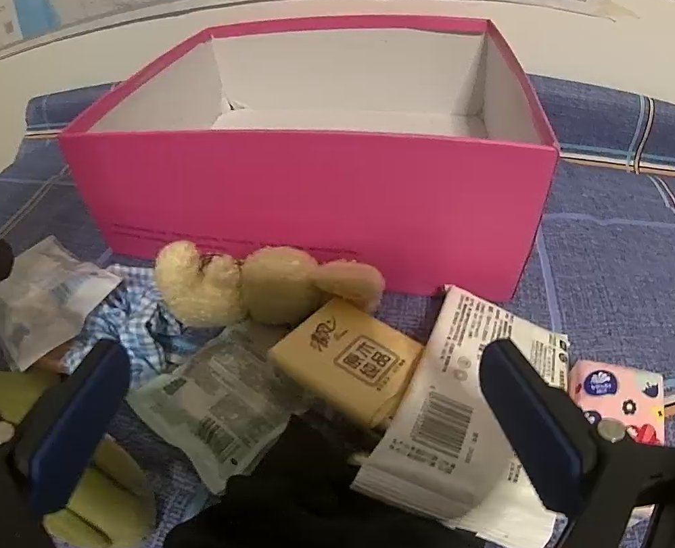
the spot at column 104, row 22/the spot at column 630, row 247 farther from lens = the spot at column 104, row 22
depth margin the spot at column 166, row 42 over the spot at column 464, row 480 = 27.0 centimetres
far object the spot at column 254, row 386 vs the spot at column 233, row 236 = the spot at column 233, row 236
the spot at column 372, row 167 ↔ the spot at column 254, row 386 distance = 12.7 centimetres
